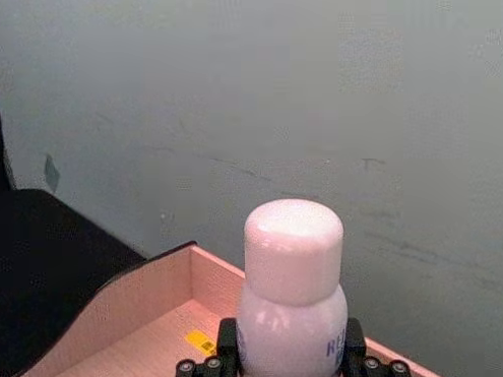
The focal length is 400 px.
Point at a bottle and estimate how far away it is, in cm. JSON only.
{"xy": [292, 313], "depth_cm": 12.8}
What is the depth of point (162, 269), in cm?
31.8
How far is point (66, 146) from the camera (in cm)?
64.8
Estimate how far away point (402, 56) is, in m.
0.262
